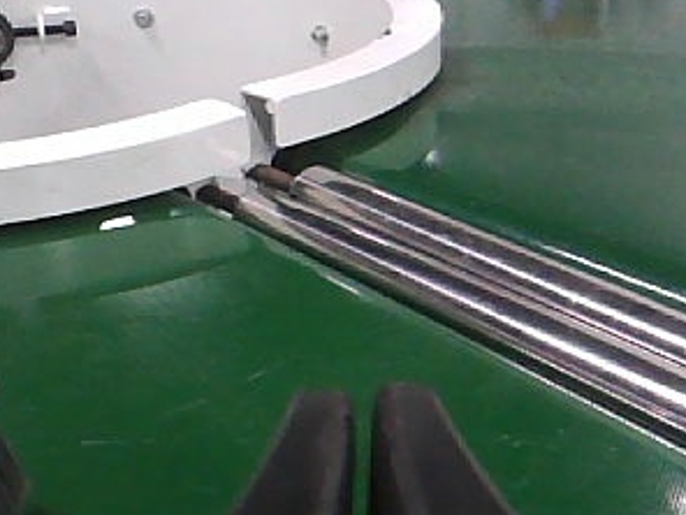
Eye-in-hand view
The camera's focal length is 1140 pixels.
Seen from the camera, the spot at pixel [557, 235] lies at a depth of 60.0 centimetres.
Measured from the camera, the closer of the spot at pixel [506, 212] and the spot at pixel [388, 68] is the spot at pixel [506, 212].
A string stretched from the spot at pixel [476, 411] to the spot at pixel [388, 68] would measure 35.9 centimetres.
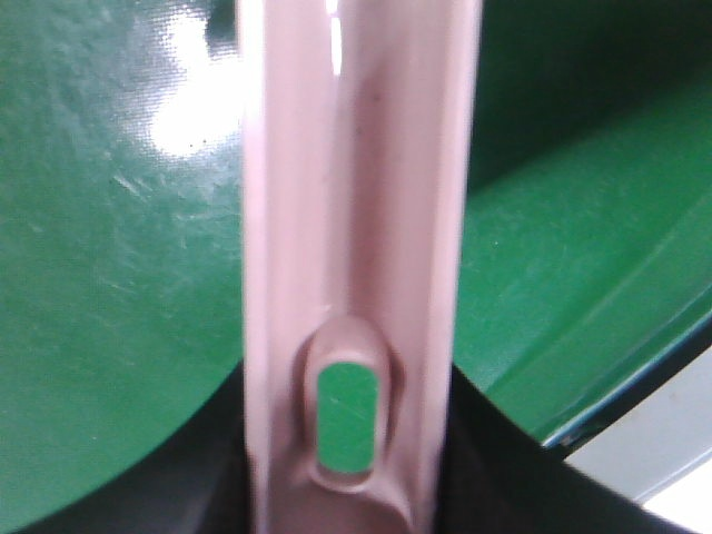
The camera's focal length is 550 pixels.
Seen from the camera, the spot at pixel [288, 221] lies at a depth of 10.5 centimetres.
Measured from the camera, the closer of the spot at pixel [42, 52] and the spot at pixel [299, 363] is the spot at pixel [299, 363].
A string stretched from the spot at pixel [656, 27] to the spot at pixel [345, 83] would measure 9.1 centimetres.
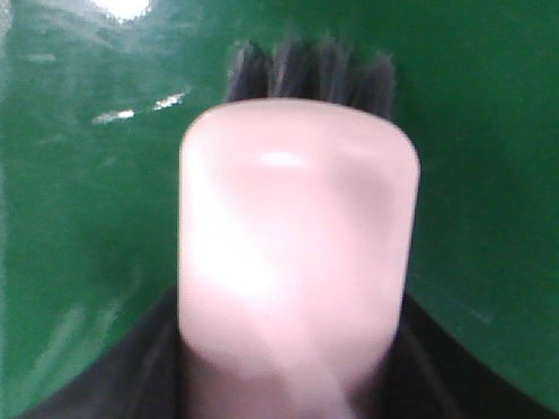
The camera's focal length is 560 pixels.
Seen from the camera, the spot at pixel [170, 318] lies at a depth of 10.7 centimetres.
Measured from the camera, the closer of the spot at pixel [6, 277] and the spot at pixel [121, 379] is the spot at pixel [121, 379].
A string stretched from the spot at pixel [121, 379] to the spot at pixel [470, 61] would measure 11.0 centimetres.
